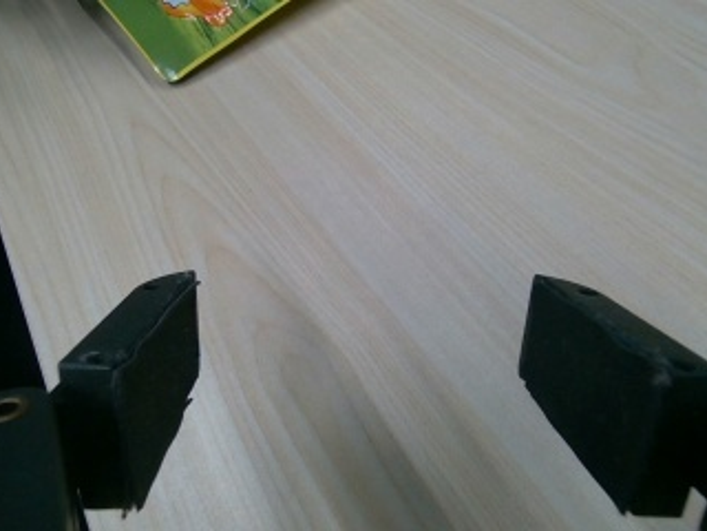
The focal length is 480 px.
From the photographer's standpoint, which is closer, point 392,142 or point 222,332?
point 222,332

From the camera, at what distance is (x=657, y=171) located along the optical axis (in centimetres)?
16.9

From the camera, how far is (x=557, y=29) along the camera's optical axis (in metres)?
0.21

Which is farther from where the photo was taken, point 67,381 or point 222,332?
point 222,332

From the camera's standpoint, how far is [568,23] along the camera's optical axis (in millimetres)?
210

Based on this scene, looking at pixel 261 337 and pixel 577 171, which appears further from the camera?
pixel 577 171

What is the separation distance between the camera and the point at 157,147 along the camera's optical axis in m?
0.20

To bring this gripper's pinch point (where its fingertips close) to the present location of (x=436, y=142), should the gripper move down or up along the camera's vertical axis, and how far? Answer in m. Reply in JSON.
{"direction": "up", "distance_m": 0.053}

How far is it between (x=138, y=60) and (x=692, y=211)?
0.24 metres

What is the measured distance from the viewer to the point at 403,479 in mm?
128

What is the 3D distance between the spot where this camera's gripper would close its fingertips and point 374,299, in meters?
0.04

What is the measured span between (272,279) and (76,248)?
0.08 meters

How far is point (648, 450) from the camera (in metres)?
0.07

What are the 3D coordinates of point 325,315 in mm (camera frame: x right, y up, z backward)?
(-9, -16, -154)

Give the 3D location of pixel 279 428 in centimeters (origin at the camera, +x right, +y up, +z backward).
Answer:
(-2.1, -4.7, -13.7)

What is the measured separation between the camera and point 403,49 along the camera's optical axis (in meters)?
0.21

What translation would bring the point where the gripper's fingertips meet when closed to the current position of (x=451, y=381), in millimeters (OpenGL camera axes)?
(29, -27, -27)

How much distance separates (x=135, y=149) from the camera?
0.654ft

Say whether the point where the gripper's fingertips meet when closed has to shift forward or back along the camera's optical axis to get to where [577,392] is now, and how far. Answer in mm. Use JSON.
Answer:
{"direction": "back", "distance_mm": 27}

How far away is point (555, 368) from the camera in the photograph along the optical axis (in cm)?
9.1

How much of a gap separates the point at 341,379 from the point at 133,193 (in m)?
0.12

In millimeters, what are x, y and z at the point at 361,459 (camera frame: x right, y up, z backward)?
(2, -53, -132)

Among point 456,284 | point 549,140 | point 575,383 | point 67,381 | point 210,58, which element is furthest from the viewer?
point 210,58

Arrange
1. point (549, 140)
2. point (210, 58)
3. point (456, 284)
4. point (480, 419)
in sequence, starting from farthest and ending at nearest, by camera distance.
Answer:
point (210, 58) → point (549, 140) → point (456, 284) → point (480, 419)

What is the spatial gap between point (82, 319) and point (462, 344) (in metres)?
0.13

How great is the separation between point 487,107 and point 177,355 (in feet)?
0.52
